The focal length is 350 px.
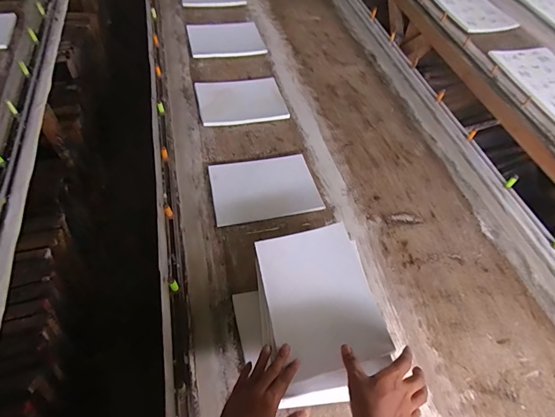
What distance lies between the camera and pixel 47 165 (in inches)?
48.86

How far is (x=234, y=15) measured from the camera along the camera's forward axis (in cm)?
135.1

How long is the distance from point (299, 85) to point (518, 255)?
0.799 metres

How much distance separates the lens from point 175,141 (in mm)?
971

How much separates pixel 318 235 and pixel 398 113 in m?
0.614

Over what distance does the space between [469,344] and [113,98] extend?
198.9cm

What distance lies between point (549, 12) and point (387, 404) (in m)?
1.914

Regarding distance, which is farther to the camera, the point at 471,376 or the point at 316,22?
the point at 316,22

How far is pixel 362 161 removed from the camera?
38.84 inches

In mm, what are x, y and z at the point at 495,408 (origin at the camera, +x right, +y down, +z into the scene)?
(402, 368, 640)

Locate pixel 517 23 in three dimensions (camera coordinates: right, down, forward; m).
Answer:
(1.050, -0.808, 1.517)

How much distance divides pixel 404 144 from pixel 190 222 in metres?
0.662

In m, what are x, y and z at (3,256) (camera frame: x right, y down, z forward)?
(-0.572, 0.100, 0.725)

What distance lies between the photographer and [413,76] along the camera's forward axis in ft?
3.984

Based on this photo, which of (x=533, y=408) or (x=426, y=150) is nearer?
(x=533, y=408)

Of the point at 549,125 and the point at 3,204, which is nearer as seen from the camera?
the point at 3,204

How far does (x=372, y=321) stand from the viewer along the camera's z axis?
0.637 meters

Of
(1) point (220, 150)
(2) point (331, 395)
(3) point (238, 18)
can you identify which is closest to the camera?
(2) point (331, 395)

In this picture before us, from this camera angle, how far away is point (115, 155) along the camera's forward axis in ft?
5.785

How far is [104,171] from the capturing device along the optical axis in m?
1.754

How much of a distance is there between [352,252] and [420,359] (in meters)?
0.245

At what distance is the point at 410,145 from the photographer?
3.393 ft

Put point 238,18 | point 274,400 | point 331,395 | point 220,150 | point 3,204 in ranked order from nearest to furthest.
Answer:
1. point 274,400
2. point 331,395
3. point 3,204
4. point 220,150
5. point 238,18
